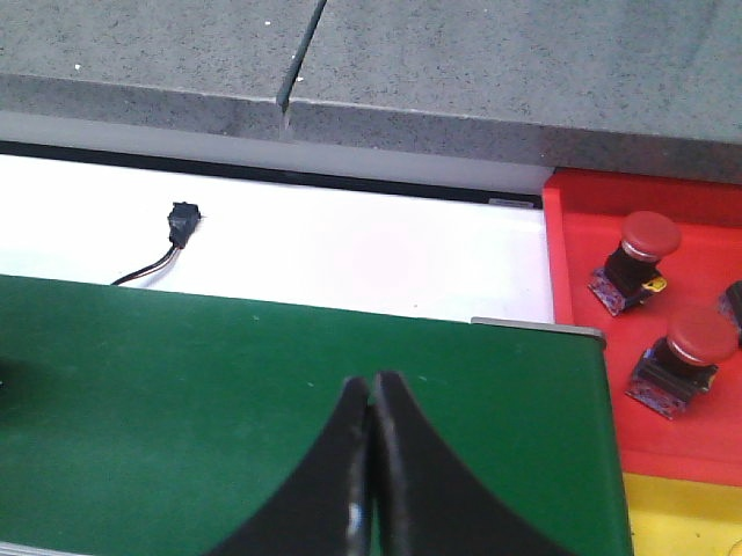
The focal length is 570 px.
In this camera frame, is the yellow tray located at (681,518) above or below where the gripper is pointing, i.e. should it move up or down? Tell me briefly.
Should be down.

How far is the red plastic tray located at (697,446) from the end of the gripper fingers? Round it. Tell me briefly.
That's about 33 centimeters.

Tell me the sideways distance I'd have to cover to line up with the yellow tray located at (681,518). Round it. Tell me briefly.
Should be 18 centimeters right.

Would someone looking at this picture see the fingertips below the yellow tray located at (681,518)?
No.

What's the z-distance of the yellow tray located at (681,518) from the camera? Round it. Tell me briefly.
I'd say 33 centimeters.

